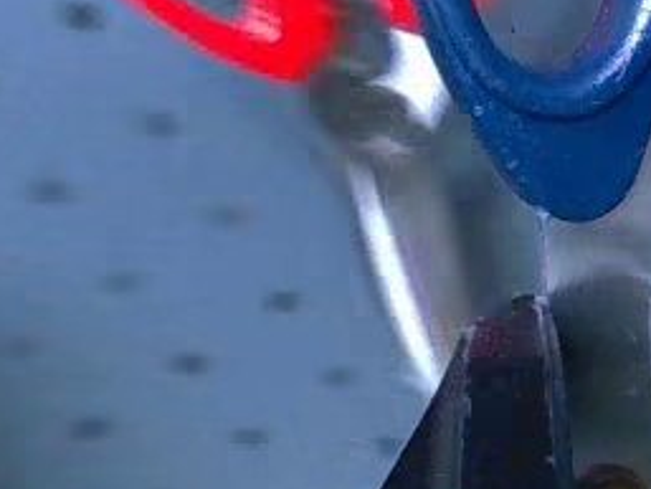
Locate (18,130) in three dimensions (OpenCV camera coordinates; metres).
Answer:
(-0.055, -0.021, 0.196)

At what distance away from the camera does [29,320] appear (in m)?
0.214

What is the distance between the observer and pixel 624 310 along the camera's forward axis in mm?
99

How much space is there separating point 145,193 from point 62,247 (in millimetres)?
19

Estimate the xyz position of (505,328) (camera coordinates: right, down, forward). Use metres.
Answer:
(0.016, 0.008, 0.089)

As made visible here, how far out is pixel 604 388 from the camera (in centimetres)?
10.0

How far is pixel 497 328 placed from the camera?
90 millimetres

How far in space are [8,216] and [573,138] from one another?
0.137m

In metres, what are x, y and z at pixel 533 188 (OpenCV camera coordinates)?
(0.020, -0.006, 0.097)

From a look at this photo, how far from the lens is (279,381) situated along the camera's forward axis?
0.236 metres

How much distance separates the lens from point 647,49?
3.59 inches

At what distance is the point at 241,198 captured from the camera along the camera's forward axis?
0.212 meters

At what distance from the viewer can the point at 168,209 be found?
0.210m

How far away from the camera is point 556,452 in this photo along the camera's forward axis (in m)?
0.070
